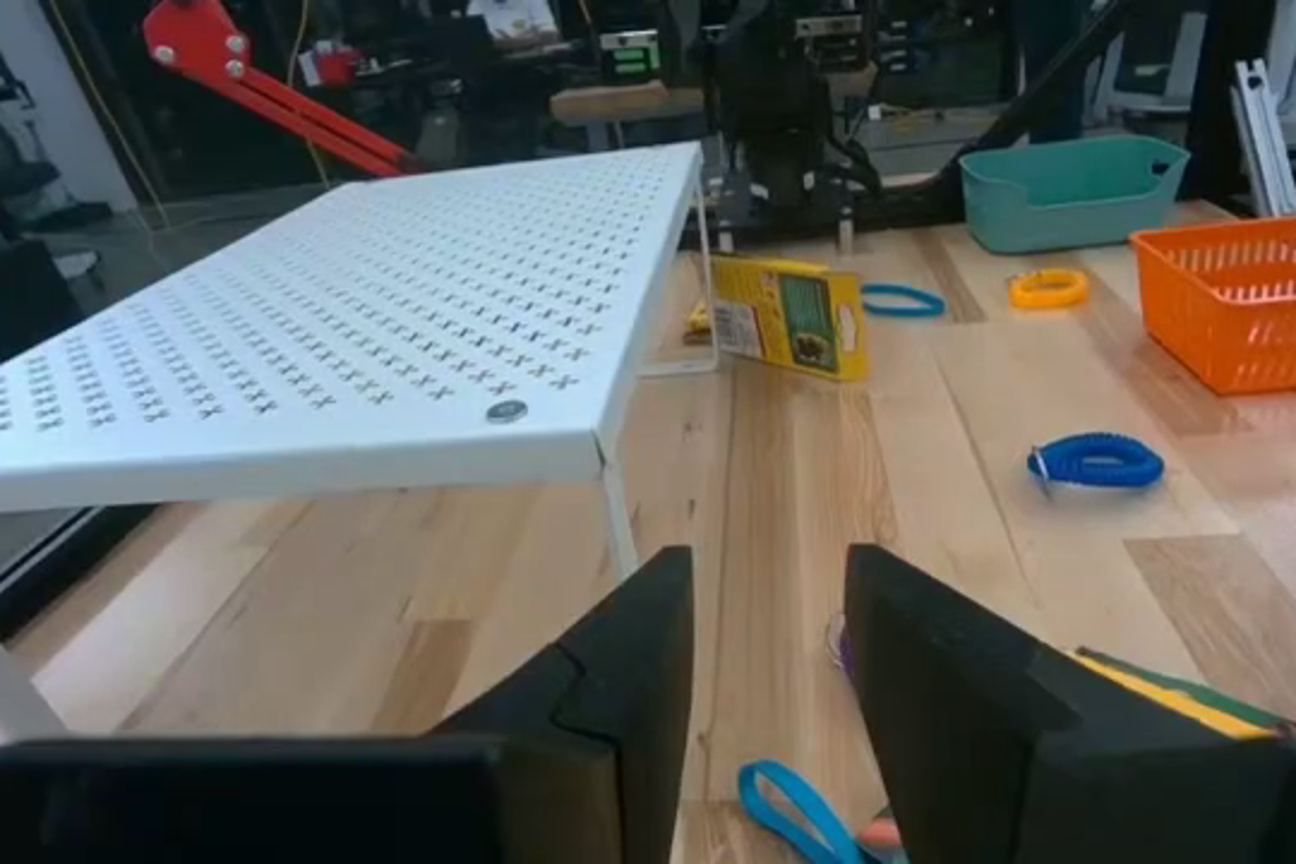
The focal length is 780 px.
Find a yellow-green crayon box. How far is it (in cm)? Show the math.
Pixel: (788, 322)
Edges: (786, 366), (794, 263)
Size in the image = sqrt((794 - 786)^2 + (366 - 263)^2) = 103 px
Physical size ≈ 6.5 cm
Depth = focal length * physical size / size in the image = 780 * 6.5 / 103 = 49.2 cm
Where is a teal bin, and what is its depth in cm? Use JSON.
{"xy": [1114, 202], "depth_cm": 56.9}
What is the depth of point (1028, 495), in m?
0.347
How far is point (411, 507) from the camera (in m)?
0.402
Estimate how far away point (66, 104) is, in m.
3.703
